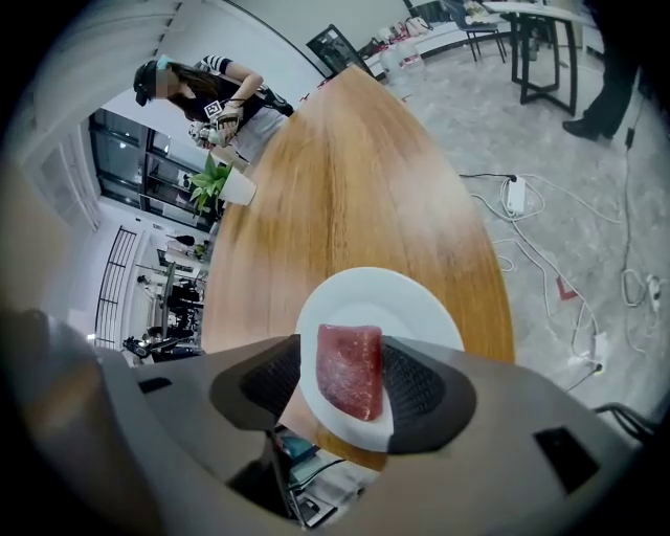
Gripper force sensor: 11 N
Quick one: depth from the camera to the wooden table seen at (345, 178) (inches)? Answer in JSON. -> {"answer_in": 7.6}
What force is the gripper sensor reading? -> 11 N
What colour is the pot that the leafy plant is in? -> The pot is white.
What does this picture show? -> It shows a wide-angle view from a gripper at a wooden table, with a person and a busy indoor room in the background.
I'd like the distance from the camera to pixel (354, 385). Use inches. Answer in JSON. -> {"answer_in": 3.7}
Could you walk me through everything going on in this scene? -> A gripper's two dark-padded jaws are on either side of a reddish block that looks like raw meat, over a white plate on a wooden table. A person in a dark cap stands at the table near a potted plant, holding some kind of device. Around them is a bright room with a grey floor, white cables, and another table with someone's leg beside it.
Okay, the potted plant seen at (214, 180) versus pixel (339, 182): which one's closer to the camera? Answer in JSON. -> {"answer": "pixel (339, 182)"}
